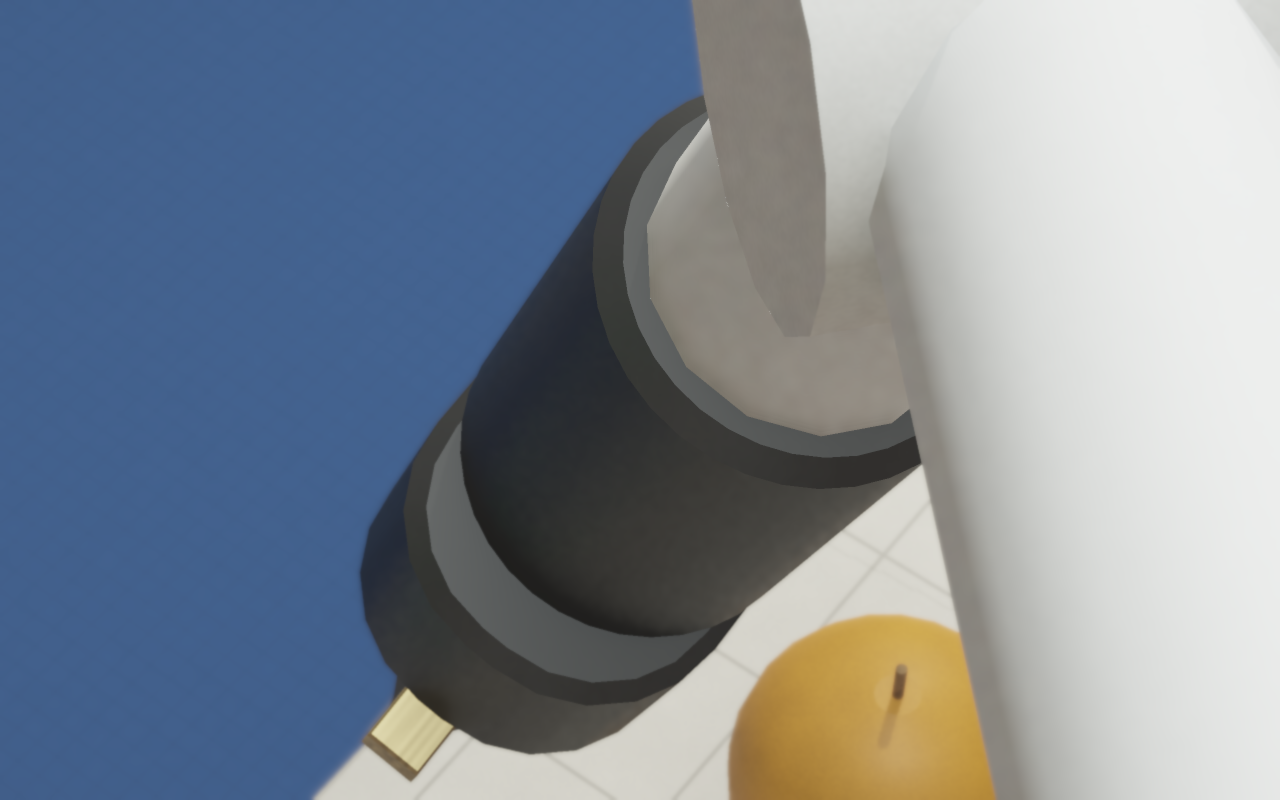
Query: Which lies at a shorter distance from the camera: the surface at (595, 361) or the surface at (773, 791)?
Result: The surface at (595, 361).
Query: Find the depth of the surface at (854, 455).
Result: Approximately 14.1 inches.
Query: Can you tell if the surface at (266, 19) is more than 100 inches away from the camera? True or false?
Result: False.
Query: Can you tell me which is farther away, the surface at (750, 723) or the surface at (884, 471)?
Result: The surface at (750, 723).
Query: Compute the depth of the surface at (741, 417) in camera coordinates.
Result: Approximately 14.0 inches.
Query: Length of the straight line joining the surface at (741, 417) and the surface at (266, 19)?
Result: Approximately 68.8 inches.
Query: Any idea how far the surface at (750, 723) is from the surface at (884, 471)?
Result: Approximately 11.4 inches.
